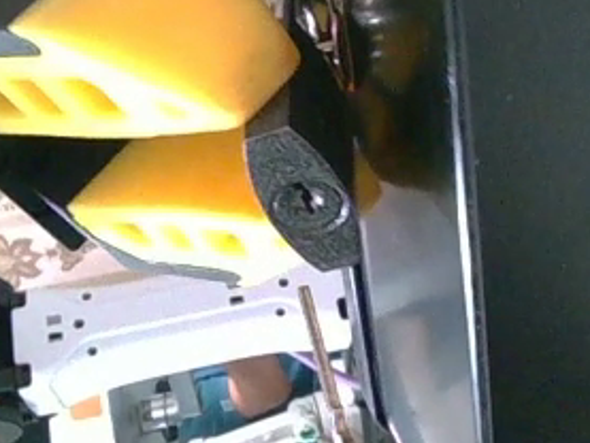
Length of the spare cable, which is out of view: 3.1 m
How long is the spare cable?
3.1 m
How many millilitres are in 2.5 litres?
There are 2500 millilitres in 2.5 litres.
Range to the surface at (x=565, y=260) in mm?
Roughly 118 millimeters
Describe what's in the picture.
Yellow gripper-like parts with a black end piece sit beside a shiny metallic surface, with a white perforated panel, a thin rod and some clutter below and a dark area on the right.
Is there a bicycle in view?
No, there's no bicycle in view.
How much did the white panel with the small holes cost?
Can't tell its price from a photo.
